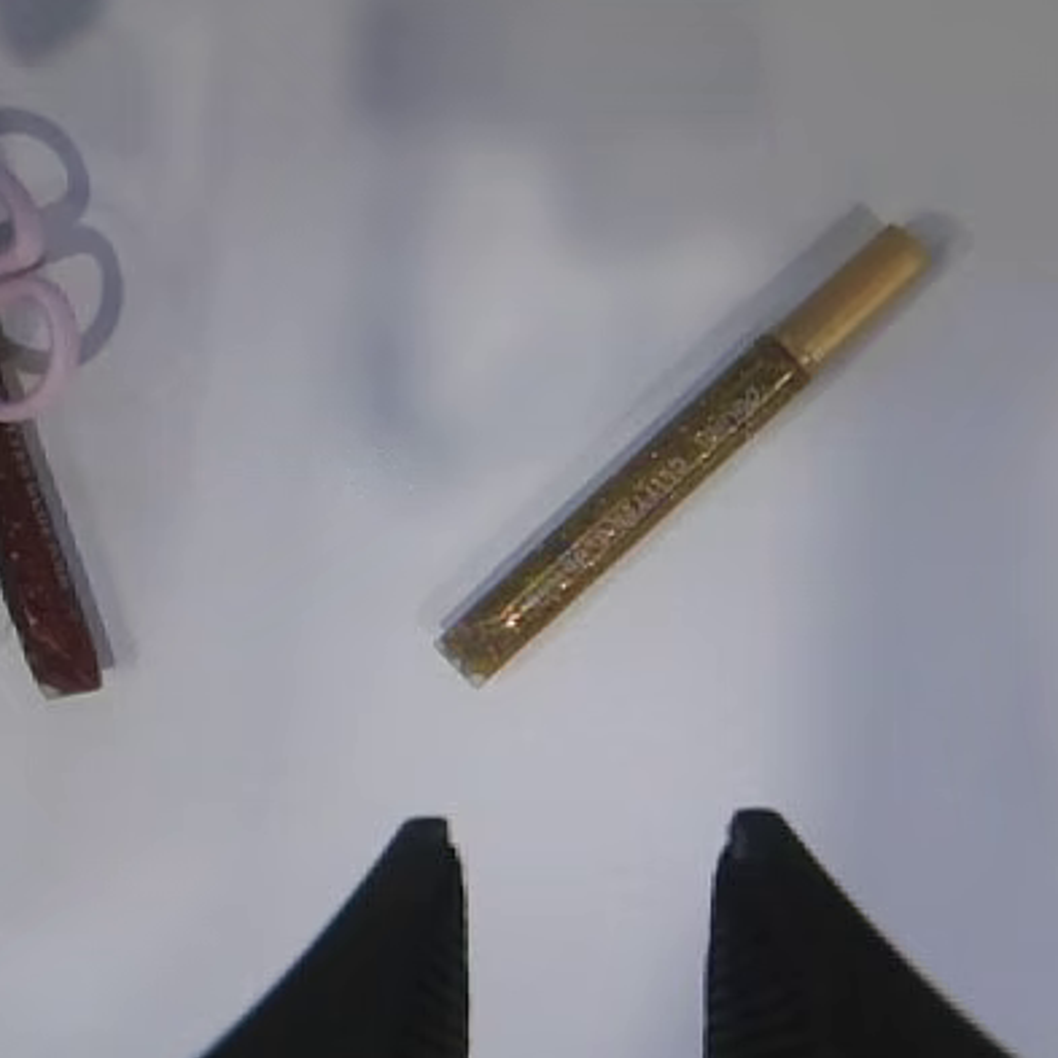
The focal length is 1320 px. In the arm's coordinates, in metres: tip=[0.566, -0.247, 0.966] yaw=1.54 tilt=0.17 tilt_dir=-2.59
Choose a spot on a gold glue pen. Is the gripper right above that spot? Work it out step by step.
Gold glue pen: at (682, 467)
Spot straight below the gripper: (635, 479)
Offset right in the image ≈ 0.009 m
Offset up in the image ≈ 0.003 m
Image right, in the arm's axes = (cos(yaw), sin(yaw)) = (cos(1.54), sin(1.54)) = (0.031, 1.000)
Image up, in the arm's axes = (-sin(yaw), cos(yaw)) = (-1.000, 0.031)
Move = offset right × image right + offset up × image up = 0.009 × (0.031, 1.000) + 0.003 × (-1.000, 0.031) = (-0.003, 0.009) m
New position = tip + move = (0.566, -0.247) + (-0.003, 0.009) = (0.563, -0.238) m
Length of the move = √((-0.003)² + 0.009²) = 0.009 m
Lined up (within 0.02 m)? 0.009 < 0.02, so yes
